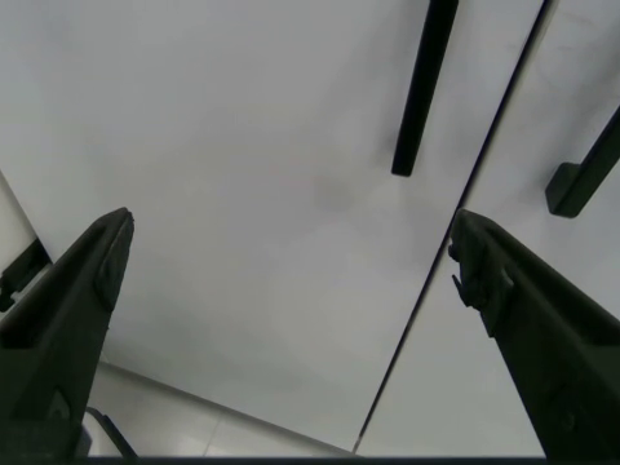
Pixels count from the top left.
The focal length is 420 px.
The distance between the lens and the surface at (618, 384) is 7.1 cm.
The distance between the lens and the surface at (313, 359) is 41.7 cm.
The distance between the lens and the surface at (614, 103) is 19.3 cm.
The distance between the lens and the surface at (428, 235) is 26.6 cm.
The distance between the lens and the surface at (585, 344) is 8.1 cm.
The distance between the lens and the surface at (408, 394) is 41.6 cm.
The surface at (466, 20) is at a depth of 17.9 cm.
